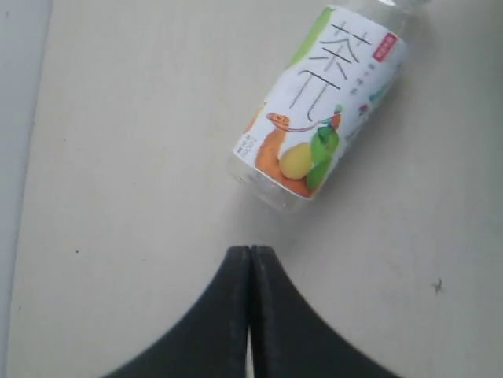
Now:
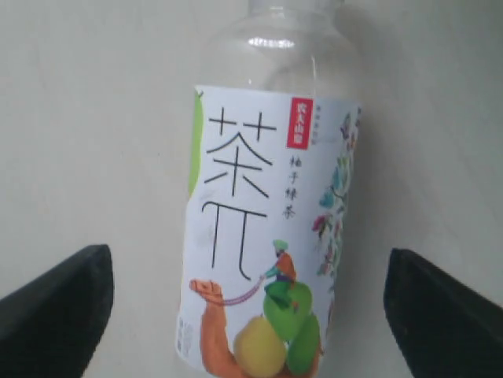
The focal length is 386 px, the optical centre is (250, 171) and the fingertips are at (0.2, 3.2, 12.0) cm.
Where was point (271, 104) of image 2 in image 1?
[375, 30]
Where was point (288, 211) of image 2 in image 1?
[353, 91]
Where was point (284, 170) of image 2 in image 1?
[363, 68]
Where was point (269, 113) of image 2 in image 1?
[371, 35]
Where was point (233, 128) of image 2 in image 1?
[344, 35]
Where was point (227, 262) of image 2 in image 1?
[301, 108]
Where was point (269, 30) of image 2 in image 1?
out of view
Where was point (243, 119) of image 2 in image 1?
[354, 32]
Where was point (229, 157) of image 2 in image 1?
[333, 49]
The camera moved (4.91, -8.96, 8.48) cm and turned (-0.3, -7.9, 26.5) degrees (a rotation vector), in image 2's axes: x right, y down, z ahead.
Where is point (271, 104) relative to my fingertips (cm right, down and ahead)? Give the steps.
In image 1: (375, 30)
Lens distortion: small
With the camera's turn undone = (375, 30) rotated by (0.3, 7.9, -26.5) degrees = (353, -34)
Shift in y = -34 - 104 = -138 px
Pixels from centre = -34 - 171 = -205 px
Depth = (focal length × move down - pixels from centre × move ahead) / shift = (386 × (-8.96) - (-205) × 8.48) / (-138) = (-3458.56 - (-1738.4)) / (-138) = -1720.16 / (-138) = 12.5 cm
Right of the camera = (x - centre x) × depth / focal length = (271 - 250) × 12.5 / 386 = 0.7 cm
Down from the camera = (y - centre y) × depth / focal length = (104 - 171) × 12.5 / 386 = -2.2 cm
Offset = (right, down, depth) - fingertips = (0.7, -2.2, 12.5) - (0.2, 3.2, 12.0) = (0.5, -5.4, 0.5) cm
Between the fingers? no
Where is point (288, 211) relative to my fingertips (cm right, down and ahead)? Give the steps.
In image 1: (353, 91)
Lens distortion: small
With the camera's turn undone = (353, 91) rotated by (0.3, 7.9, -26.5) degrees = (361, 34)
Shift in y = 34 - 211 = -177 px
Pixels from centre = 34 - 171 = -137 px
Depth = (focal length × move down - pixels from centre × move ahead) / shift = (386 × (-8.96) - (-137) × 8.48) / (-177) = (-3458.56 - (-1161.76)) / (-177) = -2296.8 / (-177) = 13.0 cm
Right of the camera = (x - centre x) × depth / focal length = (288 - 250) × 13.0 / 386 = 1.3 cm
Down from the camera = (y - centre y) × depth / focal length = (211 - 171) × 13.0 / 386 = 1.3 cm
Offset = (right, down, depth) - fingertips = (1.3, 1.3, 13.0) - (0.2, 3.2, 12.0) = (1.1, -1.9, 1.0) cm
Between the fingers? no
